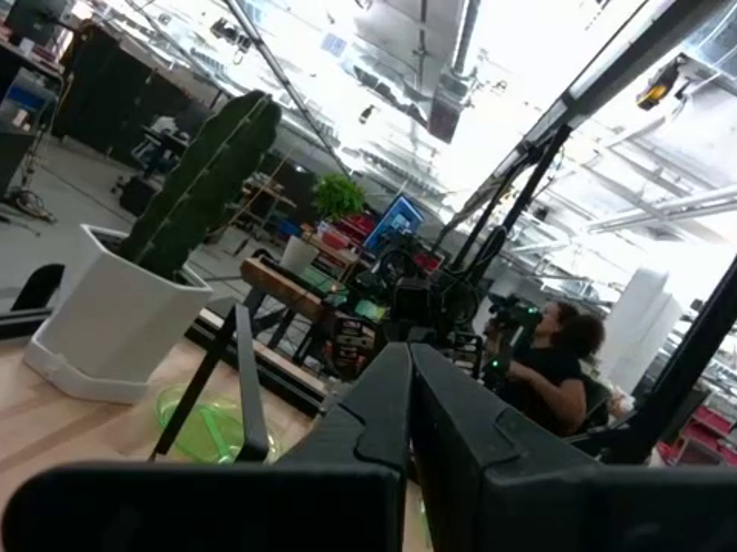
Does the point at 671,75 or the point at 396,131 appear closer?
the point at 671,75

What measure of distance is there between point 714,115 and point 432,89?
2202 millimetres

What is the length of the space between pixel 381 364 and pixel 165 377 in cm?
59.2

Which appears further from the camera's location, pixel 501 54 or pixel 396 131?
pixel 396 131

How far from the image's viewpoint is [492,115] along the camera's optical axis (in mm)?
4174

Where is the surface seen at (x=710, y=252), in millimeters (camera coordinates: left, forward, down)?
(-2809, 4057, -196)

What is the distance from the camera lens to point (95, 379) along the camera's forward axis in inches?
18.95

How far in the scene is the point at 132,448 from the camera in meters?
0.46

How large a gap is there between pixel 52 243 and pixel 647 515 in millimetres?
3965

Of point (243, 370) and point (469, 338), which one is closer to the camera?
point (243, 370)

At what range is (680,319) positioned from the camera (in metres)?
4.16

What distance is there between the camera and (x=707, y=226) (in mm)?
3877

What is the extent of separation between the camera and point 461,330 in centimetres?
63.7

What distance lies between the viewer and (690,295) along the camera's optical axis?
3998 mm

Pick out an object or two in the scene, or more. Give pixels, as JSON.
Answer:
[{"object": "person", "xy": [550, 361]}]

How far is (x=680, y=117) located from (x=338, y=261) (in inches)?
95.28

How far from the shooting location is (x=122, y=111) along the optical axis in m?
4.91

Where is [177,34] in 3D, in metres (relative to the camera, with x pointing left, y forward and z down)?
(1.796, 4.661, -2.272)
